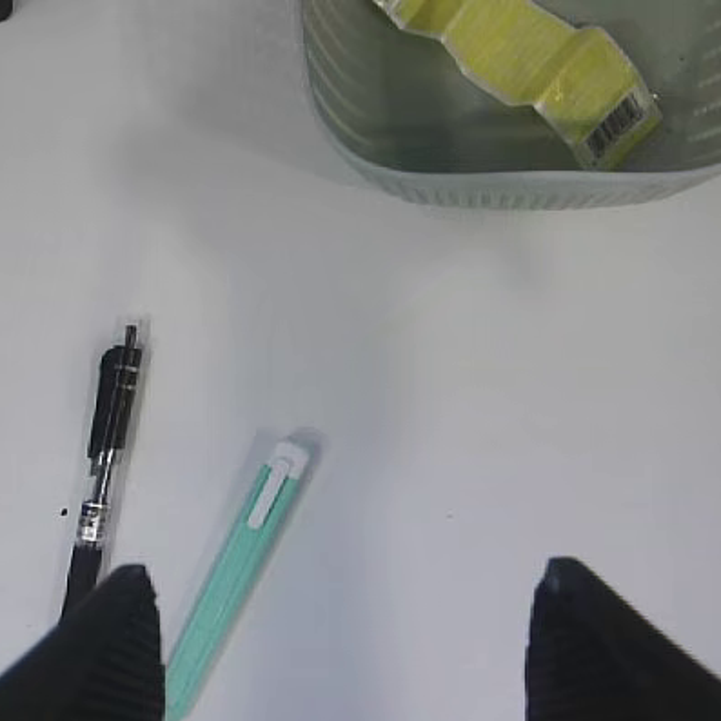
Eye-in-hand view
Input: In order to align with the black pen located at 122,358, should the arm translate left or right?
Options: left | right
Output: left
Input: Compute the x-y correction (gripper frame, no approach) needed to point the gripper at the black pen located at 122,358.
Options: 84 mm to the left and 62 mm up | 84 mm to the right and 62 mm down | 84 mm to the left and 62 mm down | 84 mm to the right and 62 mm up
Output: 84 mm to the left and 62 mm down
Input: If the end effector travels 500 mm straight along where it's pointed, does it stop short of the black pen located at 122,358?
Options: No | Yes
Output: No
